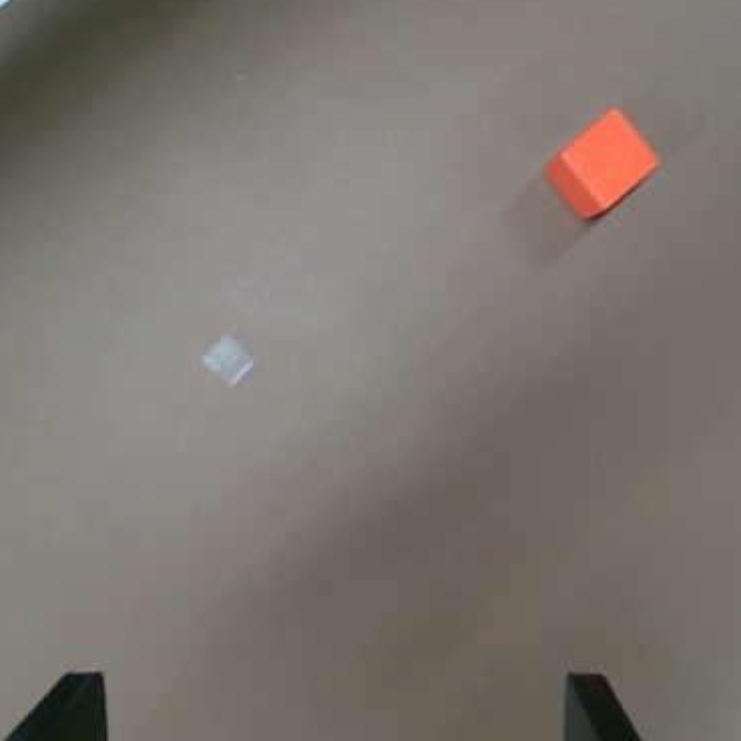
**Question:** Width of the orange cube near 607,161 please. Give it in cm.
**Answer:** Approx. 6.5 cm

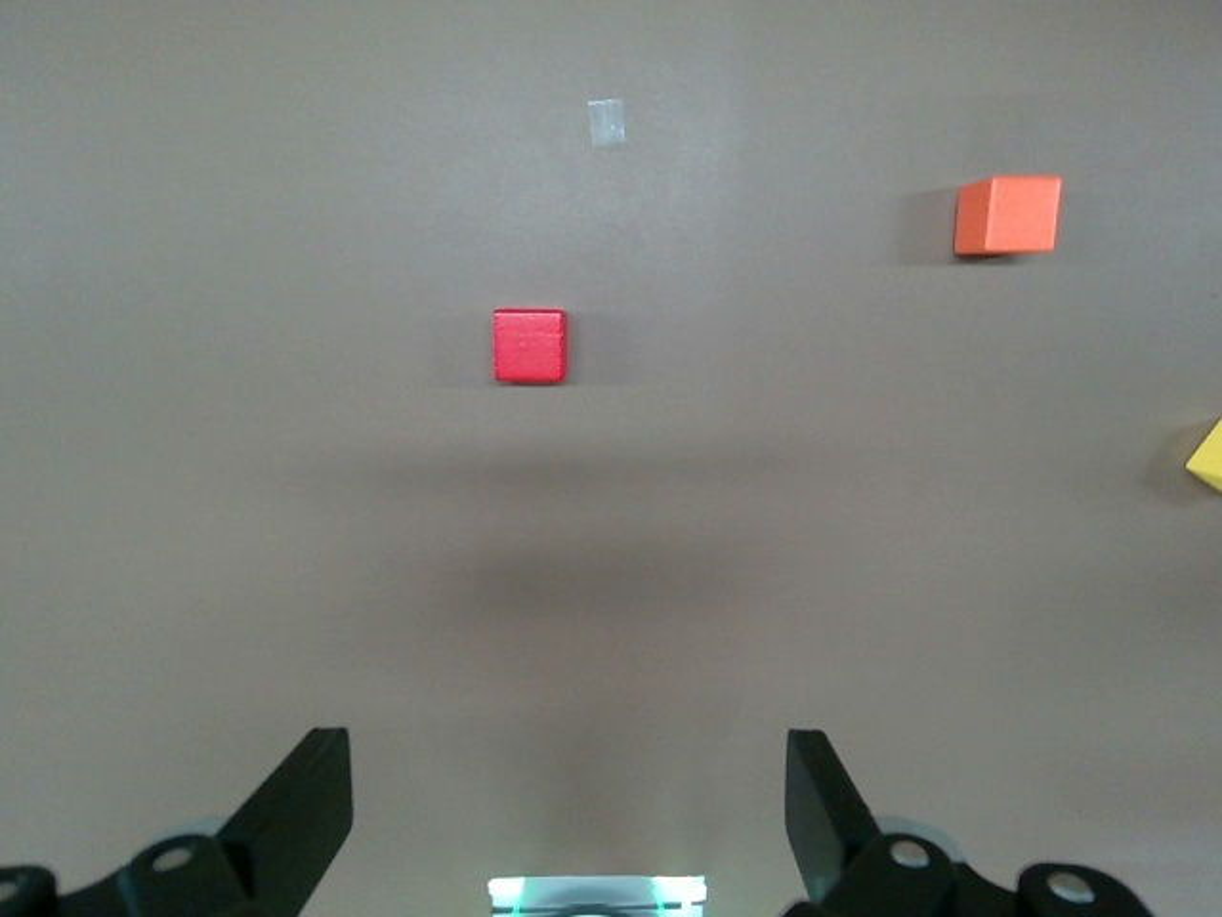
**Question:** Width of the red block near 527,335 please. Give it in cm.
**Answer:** Approx. 5.0 cm

